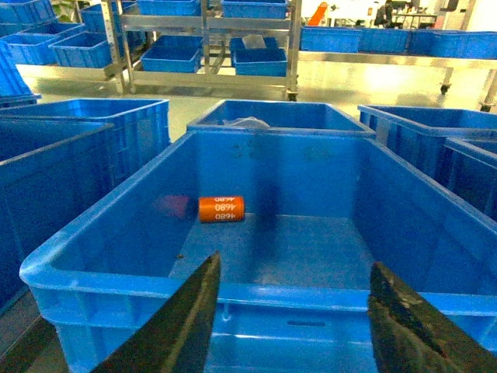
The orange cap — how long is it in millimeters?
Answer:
About 80 mm
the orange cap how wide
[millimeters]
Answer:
About 44 mm
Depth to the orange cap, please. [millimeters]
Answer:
About 550 mm
